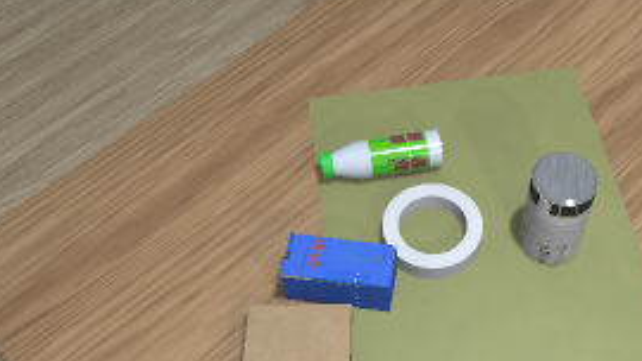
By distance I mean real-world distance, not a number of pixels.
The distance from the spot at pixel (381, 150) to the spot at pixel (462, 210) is 4.5 inches.
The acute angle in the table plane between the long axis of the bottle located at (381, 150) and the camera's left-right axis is 8°.
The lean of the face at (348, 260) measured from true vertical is 90°.
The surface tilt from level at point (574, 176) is 0°.
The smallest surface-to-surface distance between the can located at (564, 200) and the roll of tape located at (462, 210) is 1.6 inches.
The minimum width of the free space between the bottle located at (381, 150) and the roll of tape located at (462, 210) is 1.1 inches.
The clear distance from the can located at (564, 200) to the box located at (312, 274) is 5.5 inches.
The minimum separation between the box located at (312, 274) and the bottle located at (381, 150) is 3.9 inches.
